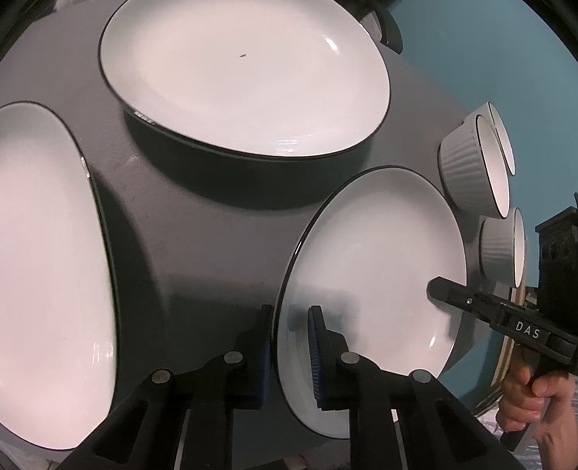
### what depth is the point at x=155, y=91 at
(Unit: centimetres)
8.5 centimetres

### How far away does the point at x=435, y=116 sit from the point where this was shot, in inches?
8.0 inches

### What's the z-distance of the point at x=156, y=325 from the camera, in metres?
0.096 metres

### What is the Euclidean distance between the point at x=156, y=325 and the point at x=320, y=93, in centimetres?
15.3 centimetres

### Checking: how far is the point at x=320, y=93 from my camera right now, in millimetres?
121 millimetres

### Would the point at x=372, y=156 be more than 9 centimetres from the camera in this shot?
Yes

